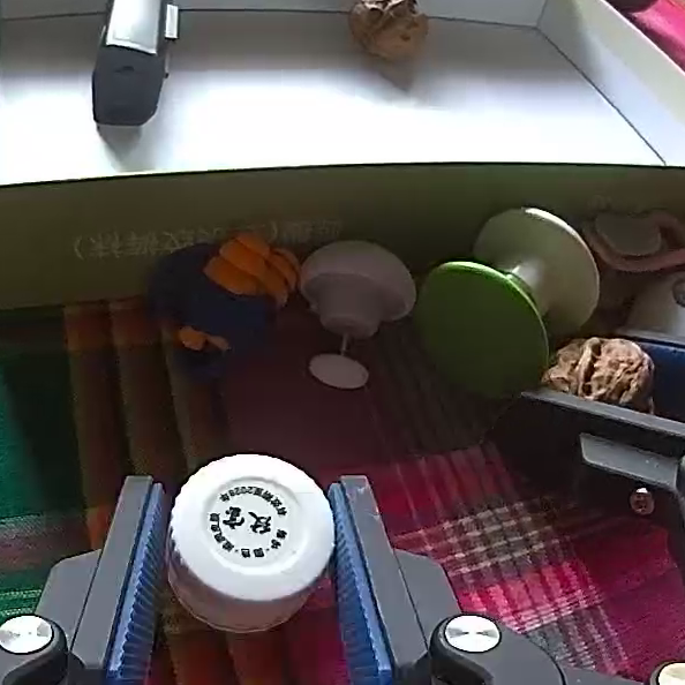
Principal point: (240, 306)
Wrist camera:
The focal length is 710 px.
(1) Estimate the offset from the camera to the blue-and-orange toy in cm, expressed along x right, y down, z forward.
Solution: (-0.4, -0.4, 14.1)
